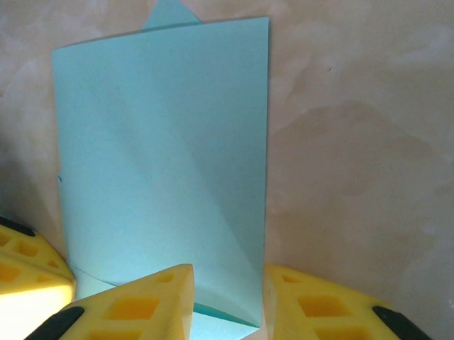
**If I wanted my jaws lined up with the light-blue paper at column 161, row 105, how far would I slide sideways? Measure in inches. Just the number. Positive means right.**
-1.0

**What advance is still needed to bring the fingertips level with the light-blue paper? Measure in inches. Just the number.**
1.3

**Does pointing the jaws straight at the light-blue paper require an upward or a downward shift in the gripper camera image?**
up

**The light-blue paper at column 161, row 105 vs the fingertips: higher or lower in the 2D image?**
higher

